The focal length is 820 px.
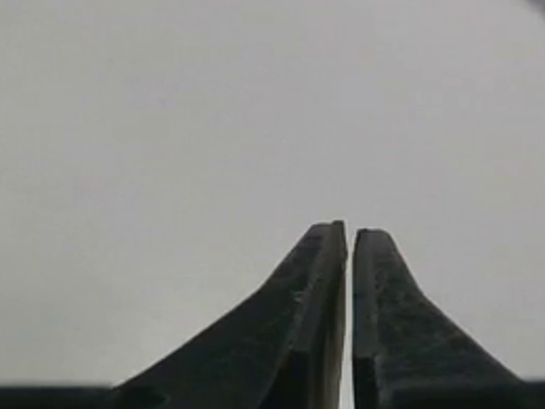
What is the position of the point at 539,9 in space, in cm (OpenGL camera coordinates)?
(17.2, 12.6, -50.6)

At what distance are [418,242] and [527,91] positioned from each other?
12.7 centimetres

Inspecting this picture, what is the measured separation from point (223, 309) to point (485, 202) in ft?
0.56

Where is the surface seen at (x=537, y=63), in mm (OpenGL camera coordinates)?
(169, 90, -503)

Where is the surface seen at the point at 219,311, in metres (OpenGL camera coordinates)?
(-0.025, -0.051, -0.407)

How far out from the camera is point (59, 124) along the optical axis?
15.26 inches

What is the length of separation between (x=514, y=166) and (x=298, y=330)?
1.368 feet

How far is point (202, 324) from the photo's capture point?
0.40m

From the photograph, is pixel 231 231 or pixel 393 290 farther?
pixel 231 231

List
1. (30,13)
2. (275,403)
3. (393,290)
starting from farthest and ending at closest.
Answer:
(30,13) → (393,290) → (275,403)

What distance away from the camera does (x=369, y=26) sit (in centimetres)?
45.7

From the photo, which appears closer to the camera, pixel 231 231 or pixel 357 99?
pixel 231 231

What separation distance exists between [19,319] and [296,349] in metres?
0.30

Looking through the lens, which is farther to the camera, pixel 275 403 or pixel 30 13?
pixel 30 13

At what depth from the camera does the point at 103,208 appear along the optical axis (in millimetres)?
392

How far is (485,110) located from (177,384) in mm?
430

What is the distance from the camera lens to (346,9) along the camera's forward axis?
0.45 meters

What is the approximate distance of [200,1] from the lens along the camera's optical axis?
41.9 cm

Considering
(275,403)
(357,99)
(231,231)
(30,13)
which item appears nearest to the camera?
(275,403)

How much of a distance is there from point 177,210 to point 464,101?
18.6 cm

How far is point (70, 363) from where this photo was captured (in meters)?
0.38

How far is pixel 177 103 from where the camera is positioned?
410 mm

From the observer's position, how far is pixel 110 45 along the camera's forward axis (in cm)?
40.0
